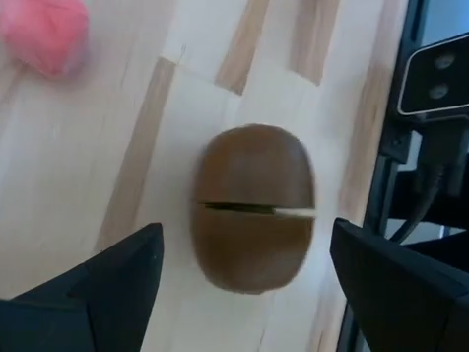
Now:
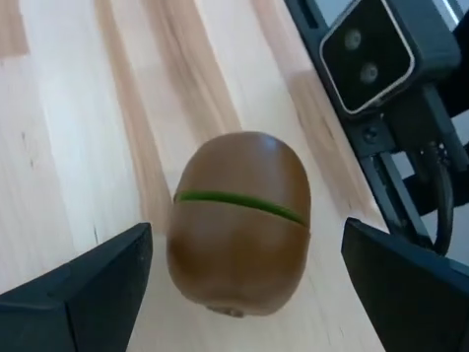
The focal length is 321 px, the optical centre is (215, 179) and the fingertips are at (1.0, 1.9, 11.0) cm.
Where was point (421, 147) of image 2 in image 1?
[430, 166]
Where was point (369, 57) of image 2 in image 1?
[447, 80]
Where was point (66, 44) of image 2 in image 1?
out of view
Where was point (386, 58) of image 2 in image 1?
[460, 86]
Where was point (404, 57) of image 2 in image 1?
out of view
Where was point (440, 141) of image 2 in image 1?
[449, 168]
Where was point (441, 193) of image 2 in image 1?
[419, 207]
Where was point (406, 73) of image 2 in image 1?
[466, 104]
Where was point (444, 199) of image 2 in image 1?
[418, 212]
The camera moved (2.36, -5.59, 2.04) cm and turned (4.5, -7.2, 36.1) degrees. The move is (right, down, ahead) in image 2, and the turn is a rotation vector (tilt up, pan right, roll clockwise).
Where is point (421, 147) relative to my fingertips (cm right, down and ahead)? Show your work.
Match in image 1: (430, 166)
Lens distortion: small
Without the rotation = (430, 166) rotated by (-4.5, 7.2, -36.1) degrees = (440, 43)
Parallax in y = 43 - 147 = -104 px
Pixels from centre = 43 - 179 = -136 px
Depth = (focal length * move down - pixels from centre * move ahead) / parallax = (321 * (-5.59) - (-136) * 2.04) / (-104) = (-1794.39 - (-277.44)) / (-104) = -1516.95 / (-104) = 14.6 cm
Right of the camera = (x - centre x) * depth / focal length = (421 - 215) * 14.6 / 321 = 9.4 cm
Down from the camera = (y - centre y) * depth / focal length = (147 - 179) * 14.6 / 321 = -1.5 cm
From the fingertips = (right, down, depth) - fingertips = (9.4, -1.5, 14.6) - (1.0, 1.9, 11.0) = (8.4, -3.4, 3.6) cm
If I closed now, would that point be between the fingertips? no
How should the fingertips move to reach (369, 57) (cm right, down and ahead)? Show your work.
Match in image 1: (447, 80)
Lens distortion: small
Without the rotation = (447, 80) rotated by (-4.5, 7.2, -36.1) degrees = (396, -36)
Parallax in y = -36 - 57 = -93 px
Pixels from centre = -36 - 179 = -215 px
Depth = (focal length * move down - pixels from centre * move ahead) / parallax = (321 * (-5.59) - (-215) * 2.04) / (-93) = (-1794.39 - (-438.6)) / (-93) = -1355.79 / (-93) = 14.6 cm
Right of the camera = (x - centre x) * depth / focal length = (369 - 215) * 14.6 / 321 = 7.0 cm
Down from the camera = (y - centre y) * depth / focal length = (57 - 179) * 14.6 / 321 = -5.5 cm
From the fingertips = (right, down, depth) - fingertips = (7.0, -5.5, 14.6) - (1.0, 1.9, 11.0) = (6.0, -7.4, 3.6) cm
If I closed now, would that point be between the fingertips? no
